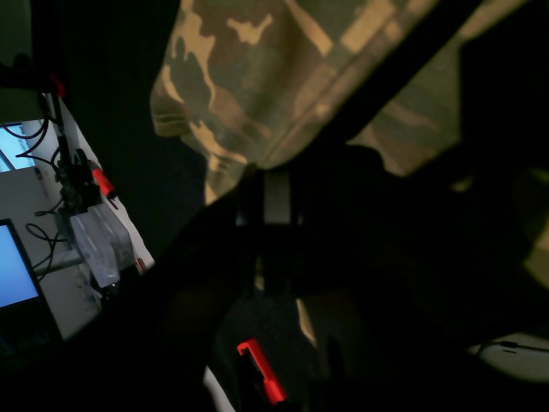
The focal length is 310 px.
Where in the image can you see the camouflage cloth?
(266,86)

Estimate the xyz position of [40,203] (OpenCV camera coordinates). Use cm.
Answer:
(-132.9, -1.0, 173.6)

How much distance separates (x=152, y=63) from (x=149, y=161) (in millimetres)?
111

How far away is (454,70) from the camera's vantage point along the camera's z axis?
9.0 centimetres

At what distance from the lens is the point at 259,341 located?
0.256 meters

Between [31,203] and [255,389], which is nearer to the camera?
[255,389]

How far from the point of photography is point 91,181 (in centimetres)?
58.7

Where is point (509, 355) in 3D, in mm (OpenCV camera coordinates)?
(83, 53, 109)

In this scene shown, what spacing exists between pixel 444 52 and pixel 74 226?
59.9 centimetres

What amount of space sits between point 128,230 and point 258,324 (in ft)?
1.149

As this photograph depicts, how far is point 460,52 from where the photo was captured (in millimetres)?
88

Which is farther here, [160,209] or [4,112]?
[4,112]

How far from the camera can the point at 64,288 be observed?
4.589ft

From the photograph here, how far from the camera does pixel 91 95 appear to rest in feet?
1.370

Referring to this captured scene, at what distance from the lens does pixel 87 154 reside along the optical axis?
561 mm

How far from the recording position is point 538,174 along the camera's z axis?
0.085 meters

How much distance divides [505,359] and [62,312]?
1.697 m

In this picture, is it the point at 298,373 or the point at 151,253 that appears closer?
the point at 298,373
